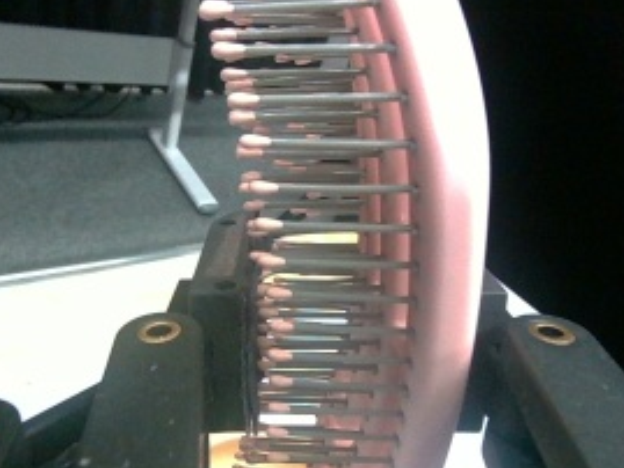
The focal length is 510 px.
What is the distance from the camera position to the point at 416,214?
0.072m

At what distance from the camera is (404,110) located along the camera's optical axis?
71 mm

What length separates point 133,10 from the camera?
1.615 m

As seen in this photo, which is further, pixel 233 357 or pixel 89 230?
pixel 89 230

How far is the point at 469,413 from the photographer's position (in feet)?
0.273

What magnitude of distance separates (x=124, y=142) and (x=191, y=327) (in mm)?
1791

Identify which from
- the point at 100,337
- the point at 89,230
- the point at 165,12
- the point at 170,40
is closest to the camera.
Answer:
the point at 100,337

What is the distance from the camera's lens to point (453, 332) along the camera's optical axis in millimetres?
74

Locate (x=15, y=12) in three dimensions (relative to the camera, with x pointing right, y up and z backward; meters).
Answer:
(-0.886, 0.662, -1.443)

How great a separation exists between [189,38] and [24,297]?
4.430ft

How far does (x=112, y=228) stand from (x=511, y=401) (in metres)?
1.401

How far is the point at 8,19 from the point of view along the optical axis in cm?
144.4

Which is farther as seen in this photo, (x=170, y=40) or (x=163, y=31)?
(x=163, y=31)

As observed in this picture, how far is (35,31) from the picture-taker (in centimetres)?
131.7

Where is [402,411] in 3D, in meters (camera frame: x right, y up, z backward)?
(0.014, -0.028, -0.079)

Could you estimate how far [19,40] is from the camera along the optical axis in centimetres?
130.9

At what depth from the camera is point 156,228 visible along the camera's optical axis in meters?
1.406

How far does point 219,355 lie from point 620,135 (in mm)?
806

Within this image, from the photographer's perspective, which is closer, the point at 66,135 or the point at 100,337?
the point at 100,337

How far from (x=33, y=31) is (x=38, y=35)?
1.5 cm

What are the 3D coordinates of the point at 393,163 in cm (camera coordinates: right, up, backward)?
(1.1, 1.0, -7.3)

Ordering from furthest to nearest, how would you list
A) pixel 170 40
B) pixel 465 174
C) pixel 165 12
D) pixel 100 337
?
pixel 165 12 > pixel 170 40 > pixel 100 337 > pixel 465 174

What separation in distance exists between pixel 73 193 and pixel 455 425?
152.4 cm
